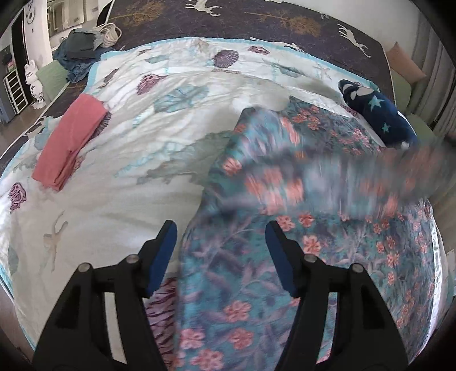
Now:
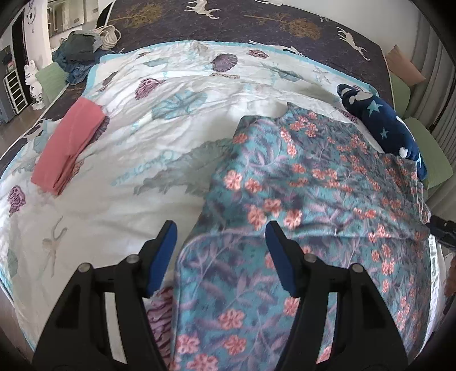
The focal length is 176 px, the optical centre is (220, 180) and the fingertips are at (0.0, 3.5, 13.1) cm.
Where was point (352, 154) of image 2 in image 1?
[354, 147]
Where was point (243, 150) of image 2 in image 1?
[242, 139]
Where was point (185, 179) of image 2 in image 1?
[188, 169]
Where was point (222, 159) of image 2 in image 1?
[224, 149]
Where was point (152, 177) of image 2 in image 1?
[155, 168]
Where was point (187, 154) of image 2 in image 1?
[190, 145]
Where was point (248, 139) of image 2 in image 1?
[247, 129]
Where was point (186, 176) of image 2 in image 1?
[189, 167]
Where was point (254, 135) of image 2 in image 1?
[254, 125]
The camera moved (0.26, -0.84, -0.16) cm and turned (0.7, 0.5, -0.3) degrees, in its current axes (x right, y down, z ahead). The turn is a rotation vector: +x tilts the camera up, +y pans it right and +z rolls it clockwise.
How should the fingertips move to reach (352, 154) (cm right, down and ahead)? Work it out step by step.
In image 1: (354, 147)
Lens distortion: too large to triangulate
Estimated depth ~ 24.2 cm
Right of the camera ~ 23.1 cm
Down from the camera ~ -4.6 cm
From the fingertips = (right, down, depth) - fingertips = (23.1, -4.6, 24.2) - (0.0, 3.5, 13.1) = (23.1, -8.1, 11.1) cm
Would closing now pinch that exact spot? no
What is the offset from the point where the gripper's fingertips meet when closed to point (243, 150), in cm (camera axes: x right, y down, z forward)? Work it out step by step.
In image 1: (242, 139)
Lens distortion: small
Without the rotation = (242, 139) rotated by (-0.7, -0.5, 0.3) degrees = (241, 141)
Disparity in y = 141 - 150 = -9 px, too small to triangulate
Estimated depth ~ 19.6 cm
Right of the camera = (x - centre x) * depth / focal length = (243 - 220) * 19.6 / 176 = 2.6 cm
Down from the camera = (y - centre y) * depth / focal length = (150 - 180) * 19.6 / 176 = -3.3 cm
From the fingertips = (right, down, depth) - fingertips = (2.6, -3.3, 19.6) - (0.0, 3.5, 13.1) = (2.6, -6.8, 6.5) cm
Would closing now pinch that exact spot? no
